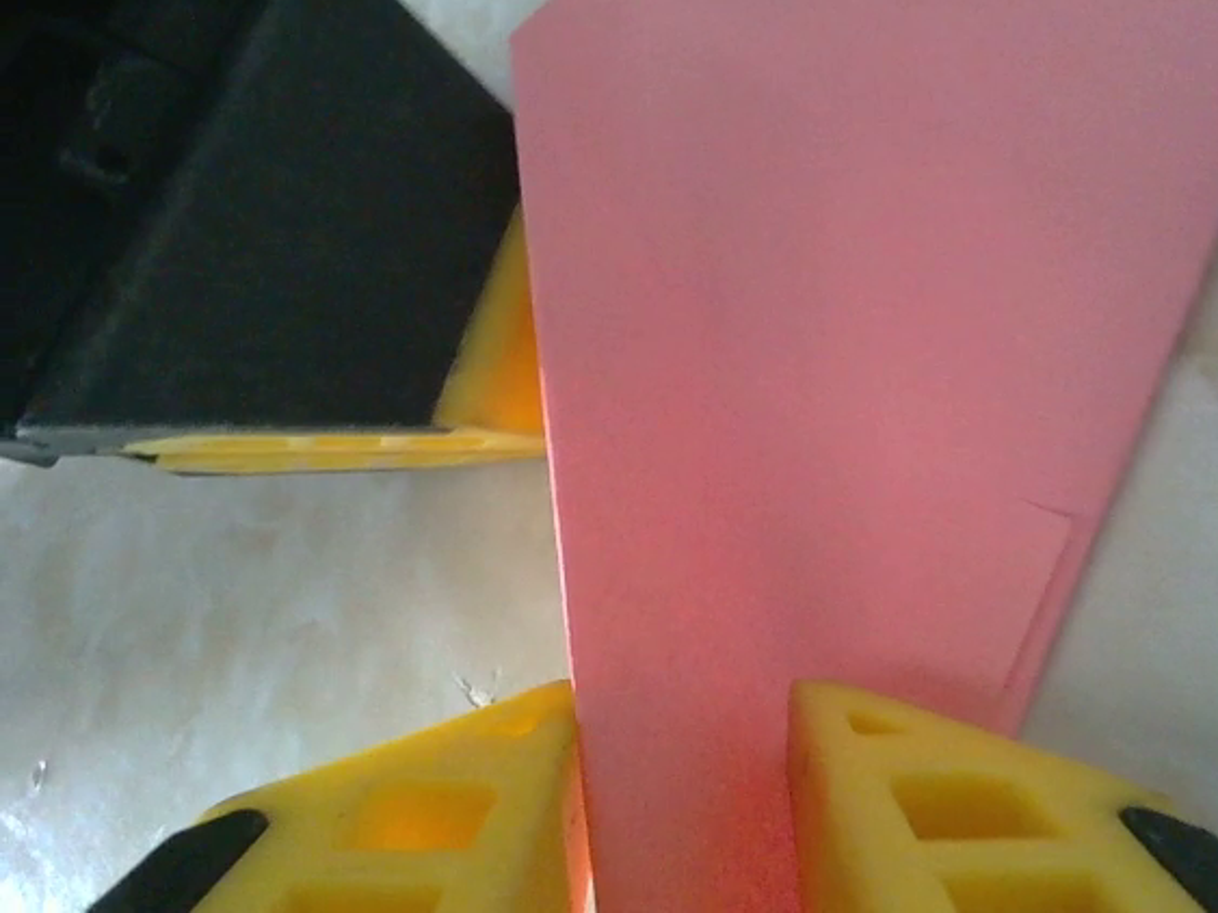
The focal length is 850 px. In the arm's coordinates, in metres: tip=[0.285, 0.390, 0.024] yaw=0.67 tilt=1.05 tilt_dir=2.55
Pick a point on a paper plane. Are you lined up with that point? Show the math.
Paper plane: at (866, 265)
Where the gripper would land, going straight down: (706, 727)
Offset right in the image ~ 0.023 m
Offset up in the image ~ 0.061 m
Image right, in the arm's axes = (cos(yaw), sin(yaw)) = (cos(0.67), sin(0.67)) = (0.784, 0.621)
Image up, in the arm's axes = (-sin(yaw), cos(yaw)) = (-0.621, 0.784)
Move = offset right * image right + offset up * image up = 0.023 * (0.784, 0.621) + 0.061 * (-0.621, 0.784) = (-0.020, 0.062) m
Goal = tip + move = (0.285, 0.390) + (-0.020, 0.062) = (0.265, 0.452) m
Distance to move = sqrt((-0.020)**2 + 0.062**2) = 0.065 m
Lined up (within 0.02 m)? 0.065 >= 0.02, so no
